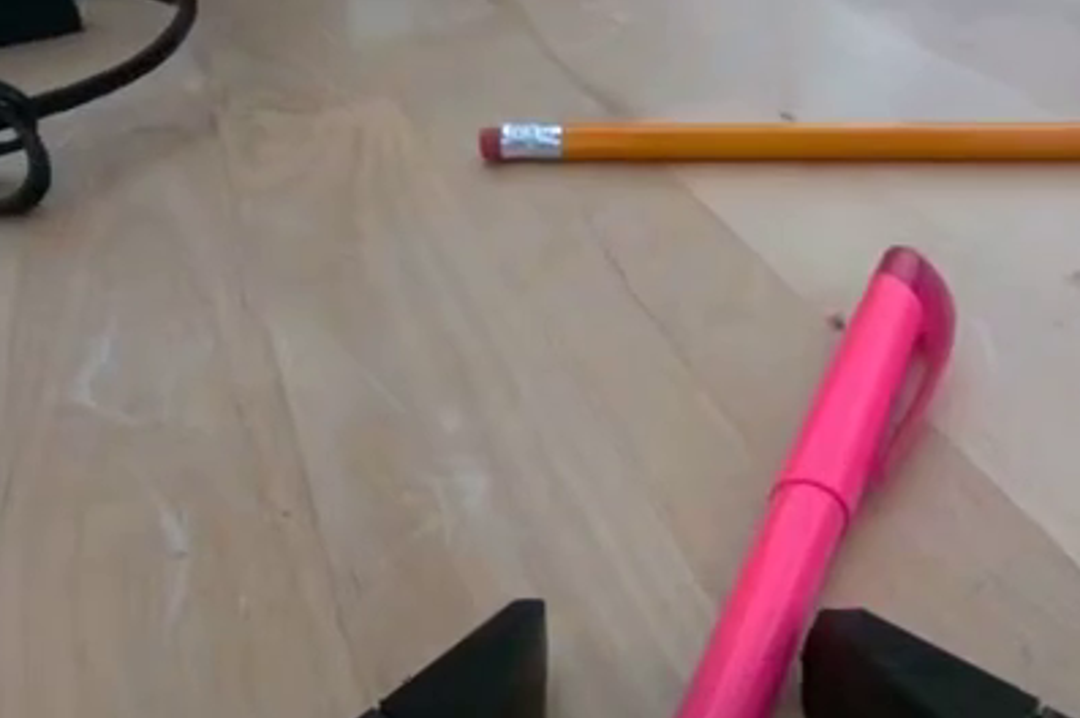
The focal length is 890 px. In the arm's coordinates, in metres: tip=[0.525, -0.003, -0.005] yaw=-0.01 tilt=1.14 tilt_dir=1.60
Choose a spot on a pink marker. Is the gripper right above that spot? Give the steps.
Pink marker: pixel (806, 504)
Going straight down, the gripper lands at: (675, 628)
Offset right in the picture ≈ 0.017 m
Offset up in the picture ≈ 0.012 m
Picture right, in the arm's axes = (cos(yaw), sin(yaw)) = (cos(-0.01), sin(-0.01)) = (1.000, -0.010)
Picture up, in the arm's axes = (-sin(yaw), cos(yaw)) = (0.010, 1.000)
Move = offset right × picture right + offset up × picture up = 0.017 × (1.000, -0.010) + 0.012 × (0.010, 1.000) = (0.017, 0.012) m
Target = tip + move = (0.525, -0.003) + (0.017, 0.012) = (0.542, 0.009) m
Length of the move = √(0.017² + 0.012²) = 0.021 m
Lined up (within 0.02 m)? 0.021 ≥ 0.02, so no
